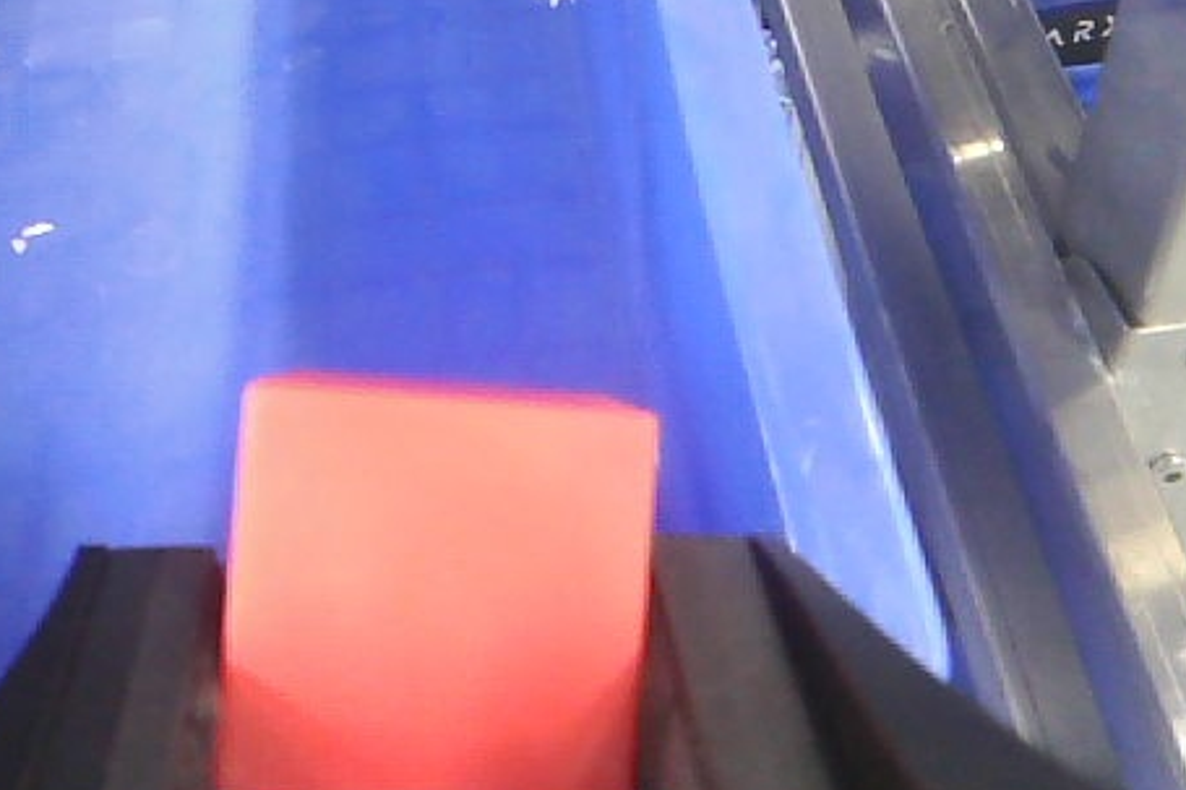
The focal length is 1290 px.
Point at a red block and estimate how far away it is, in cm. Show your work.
Location: (433, 624)
Endpoints: (227, 583), (645, 616)
Size in the image = √((645 - 227)² + (616 - 583)²) = 419 px
Physical size ≈ 3.4 cm
Depth = focal length · physical size / size in the image = 1290 · 3.4 / 419 = 10.5 cm
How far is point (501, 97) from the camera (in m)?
0.48
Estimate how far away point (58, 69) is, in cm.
52.4
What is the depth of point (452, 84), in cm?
48.8
